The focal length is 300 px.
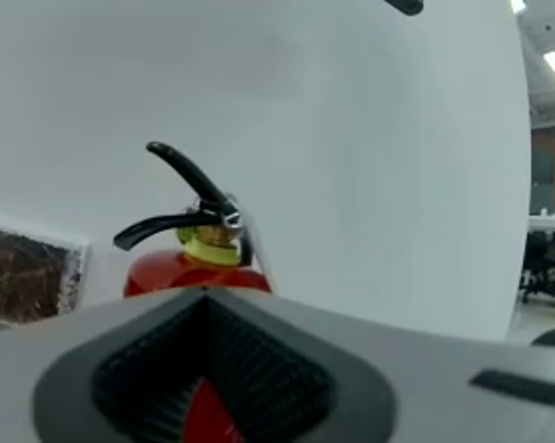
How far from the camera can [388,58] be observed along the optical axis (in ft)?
1.42

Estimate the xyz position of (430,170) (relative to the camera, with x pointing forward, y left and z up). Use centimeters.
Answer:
(50.6, -26.1, 7.6)

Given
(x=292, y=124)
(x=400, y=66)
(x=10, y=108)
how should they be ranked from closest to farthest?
(x=10, y=108), (x=292, y=124), (x=400, y=66)

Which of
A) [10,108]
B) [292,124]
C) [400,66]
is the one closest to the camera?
[10,108]

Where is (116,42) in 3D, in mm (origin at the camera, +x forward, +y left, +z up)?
(249, 166, 185)

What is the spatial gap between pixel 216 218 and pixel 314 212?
19.1 cm

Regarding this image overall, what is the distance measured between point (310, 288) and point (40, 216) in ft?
1.09

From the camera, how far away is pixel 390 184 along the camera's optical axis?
46.0cm

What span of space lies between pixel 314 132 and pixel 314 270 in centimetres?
17.9

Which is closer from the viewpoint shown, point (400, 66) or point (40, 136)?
point (40, 136)

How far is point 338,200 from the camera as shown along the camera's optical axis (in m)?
0.41

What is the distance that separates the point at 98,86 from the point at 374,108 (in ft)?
1.23

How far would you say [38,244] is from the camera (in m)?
0.24

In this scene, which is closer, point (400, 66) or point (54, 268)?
point (54, 268)

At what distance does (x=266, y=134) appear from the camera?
1.152 ft

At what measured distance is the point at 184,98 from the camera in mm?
297

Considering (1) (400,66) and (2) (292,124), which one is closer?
(2) (292,124)

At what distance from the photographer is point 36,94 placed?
220 mm

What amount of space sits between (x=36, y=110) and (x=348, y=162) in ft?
1.26

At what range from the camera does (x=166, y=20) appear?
270mm

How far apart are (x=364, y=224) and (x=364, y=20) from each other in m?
0.31

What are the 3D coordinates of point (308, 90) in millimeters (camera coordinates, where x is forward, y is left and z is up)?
(370, -45, 166)

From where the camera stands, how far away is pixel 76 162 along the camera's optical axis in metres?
0.25
